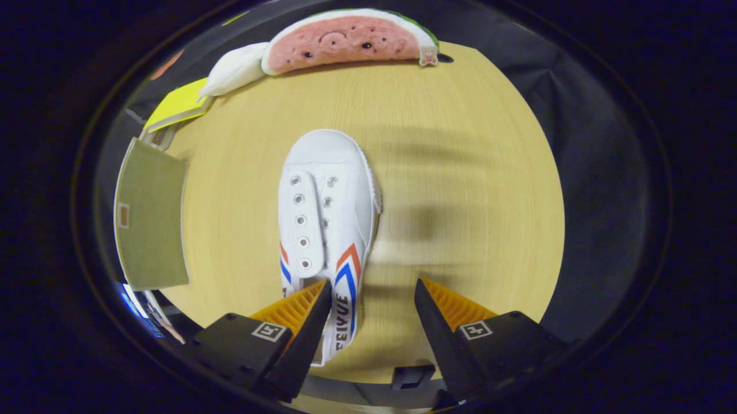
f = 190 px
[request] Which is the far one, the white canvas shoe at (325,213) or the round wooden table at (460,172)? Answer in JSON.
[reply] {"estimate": "round wooden table"}
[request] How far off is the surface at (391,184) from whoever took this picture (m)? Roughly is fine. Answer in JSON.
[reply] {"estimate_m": 0.17}
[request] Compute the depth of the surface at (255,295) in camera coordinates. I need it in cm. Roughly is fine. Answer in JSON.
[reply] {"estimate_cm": 15}
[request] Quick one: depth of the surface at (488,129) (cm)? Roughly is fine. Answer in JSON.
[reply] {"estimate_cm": 18}
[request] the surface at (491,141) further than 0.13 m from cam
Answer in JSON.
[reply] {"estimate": true}
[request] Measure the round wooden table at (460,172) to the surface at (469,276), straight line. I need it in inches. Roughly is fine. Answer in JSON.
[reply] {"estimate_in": 5}
